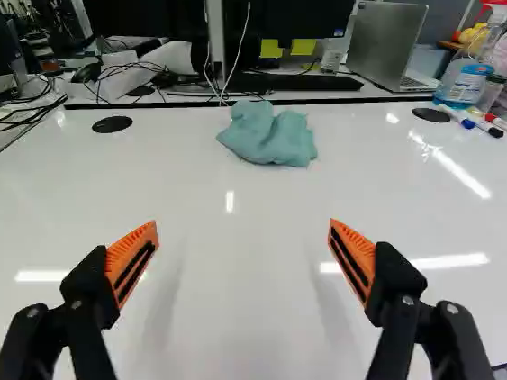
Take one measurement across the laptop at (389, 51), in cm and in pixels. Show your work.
Actual size ≈ 26.3 cm
Endpoints: (389, 2), (389, 91)
Size in pixels = 91 − 2 = 89 px
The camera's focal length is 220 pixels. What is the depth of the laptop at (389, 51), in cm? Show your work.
Distance from the camera = focal length × actual size ÷ size in pixels = 220 × 26.3 ÷ 89 = 65.0 cm
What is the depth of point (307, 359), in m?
0.179
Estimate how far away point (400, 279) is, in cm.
10.9
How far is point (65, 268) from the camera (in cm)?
23.2
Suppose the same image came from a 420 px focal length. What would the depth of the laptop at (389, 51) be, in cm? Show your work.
Distance from the camera = focal length × actual size ÷ size in pixels = 420 × 26.3 ÷ 89 = 124.1 cm
